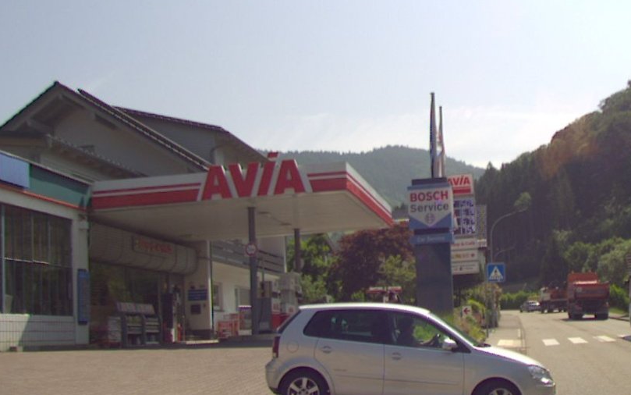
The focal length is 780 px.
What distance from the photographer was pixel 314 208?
81.8 ft

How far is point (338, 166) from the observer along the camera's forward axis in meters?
22.2

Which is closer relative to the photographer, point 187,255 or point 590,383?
point 590,383

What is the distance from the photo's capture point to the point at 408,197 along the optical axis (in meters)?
20.7

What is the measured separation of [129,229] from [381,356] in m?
19.3

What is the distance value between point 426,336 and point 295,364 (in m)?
2.03

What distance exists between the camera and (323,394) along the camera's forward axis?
9712 millimetres

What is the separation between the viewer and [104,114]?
104 feet

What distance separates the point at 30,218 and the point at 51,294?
7.57ft

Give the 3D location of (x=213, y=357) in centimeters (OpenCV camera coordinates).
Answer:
(-213, 328, 1650)

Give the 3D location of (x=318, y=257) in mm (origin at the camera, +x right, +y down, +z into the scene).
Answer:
(366, 4503, 60632)

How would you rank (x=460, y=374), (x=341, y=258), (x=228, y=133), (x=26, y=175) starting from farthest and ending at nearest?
(x=341, y=258) → (x=228, y=133) → (x=26, y=175) → (x=460, y=374)

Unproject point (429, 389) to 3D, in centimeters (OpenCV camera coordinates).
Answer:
(143, 234, 948)

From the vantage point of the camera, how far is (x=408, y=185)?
814 inches

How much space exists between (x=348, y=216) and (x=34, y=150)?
989 cm

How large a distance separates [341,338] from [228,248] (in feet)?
80.3

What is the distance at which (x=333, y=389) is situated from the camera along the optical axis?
9.72 metres

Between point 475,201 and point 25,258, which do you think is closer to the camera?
point 25,258

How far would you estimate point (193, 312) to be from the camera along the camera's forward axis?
3108 centimetres

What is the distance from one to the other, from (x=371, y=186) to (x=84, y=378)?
14.5 m

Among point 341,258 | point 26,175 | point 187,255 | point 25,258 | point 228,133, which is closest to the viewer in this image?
point 26,175

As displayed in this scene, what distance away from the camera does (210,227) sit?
2797cm
